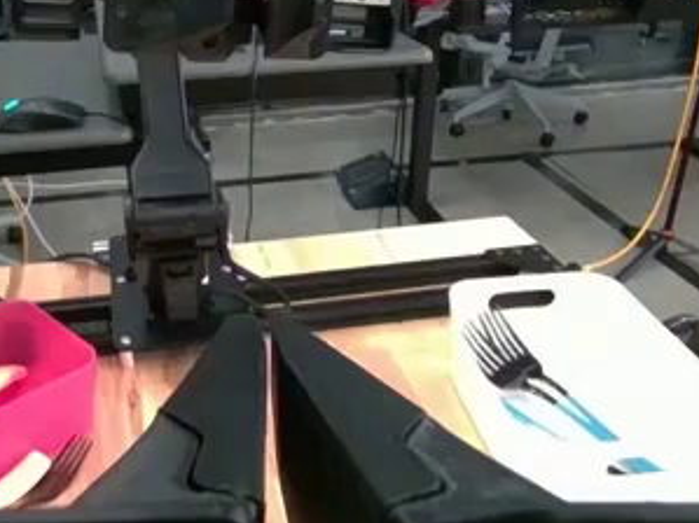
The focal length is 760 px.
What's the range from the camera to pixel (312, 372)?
I'd estimate 8.8 cm.

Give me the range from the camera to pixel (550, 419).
It's about 60.1 cm away.

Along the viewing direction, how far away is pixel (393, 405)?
Depth: 8.1 cm.

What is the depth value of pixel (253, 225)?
The depth is 279.7 cm.

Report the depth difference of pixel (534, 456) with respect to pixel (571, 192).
Something like -270.0 cm.

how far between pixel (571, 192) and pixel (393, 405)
About 327.1 cm.

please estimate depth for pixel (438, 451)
7.1 cm, roughly.

